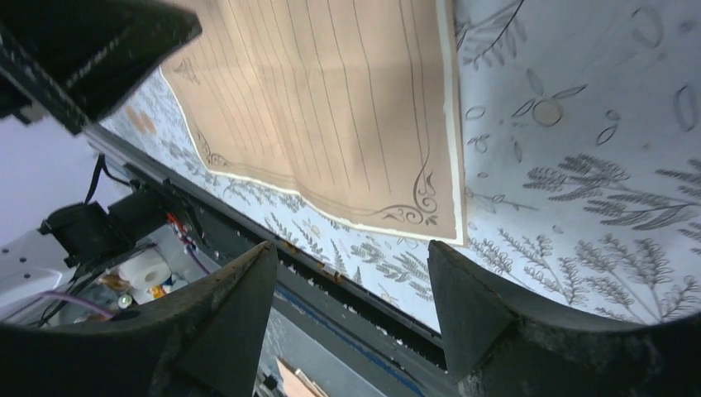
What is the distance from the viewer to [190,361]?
72 mm

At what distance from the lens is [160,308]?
0.255ft

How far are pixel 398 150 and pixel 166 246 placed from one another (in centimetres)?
71.9

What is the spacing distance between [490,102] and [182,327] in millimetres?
121

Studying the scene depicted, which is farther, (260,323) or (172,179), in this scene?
(172,179)

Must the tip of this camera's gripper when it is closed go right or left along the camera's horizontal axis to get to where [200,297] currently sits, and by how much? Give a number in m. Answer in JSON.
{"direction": "left", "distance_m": 0.036}

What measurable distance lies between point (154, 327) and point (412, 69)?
12.7 cm

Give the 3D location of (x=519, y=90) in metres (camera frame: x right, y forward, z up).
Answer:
(0.057, 0.122, 0.038)

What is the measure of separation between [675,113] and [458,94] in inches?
2.56

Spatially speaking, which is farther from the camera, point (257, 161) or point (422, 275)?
point (257, 161)

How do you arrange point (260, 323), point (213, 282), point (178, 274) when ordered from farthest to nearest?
point (178, 274) → point (260, 323) → point (213, 282)

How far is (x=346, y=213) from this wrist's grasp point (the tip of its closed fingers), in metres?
0.09

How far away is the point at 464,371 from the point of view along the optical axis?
0.330 feet

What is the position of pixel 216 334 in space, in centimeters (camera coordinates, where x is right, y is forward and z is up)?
(-3.3, 8.5, -3.2)

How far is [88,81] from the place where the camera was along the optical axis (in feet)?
0.52

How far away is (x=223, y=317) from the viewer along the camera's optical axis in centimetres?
8.9

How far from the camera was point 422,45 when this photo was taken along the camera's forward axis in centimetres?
13.6

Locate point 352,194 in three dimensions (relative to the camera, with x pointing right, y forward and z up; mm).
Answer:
(-1, 219, 5)

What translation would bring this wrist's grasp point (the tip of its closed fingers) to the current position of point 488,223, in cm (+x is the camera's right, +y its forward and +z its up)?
(6.2, 1.3, 0.9)

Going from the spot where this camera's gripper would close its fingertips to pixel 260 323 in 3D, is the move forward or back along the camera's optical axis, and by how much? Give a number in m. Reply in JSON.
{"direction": "back", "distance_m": 0.027}

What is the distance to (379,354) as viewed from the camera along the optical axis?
32.4 cm

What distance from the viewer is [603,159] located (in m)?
0.12

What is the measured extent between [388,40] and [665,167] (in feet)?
0.34

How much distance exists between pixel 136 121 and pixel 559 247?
45.3cm

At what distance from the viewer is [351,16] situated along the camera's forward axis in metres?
0.15

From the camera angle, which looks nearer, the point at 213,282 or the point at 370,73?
the point at 213,282

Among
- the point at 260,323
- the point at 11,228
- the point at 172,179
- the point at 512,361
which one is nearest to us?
the point at 512,361
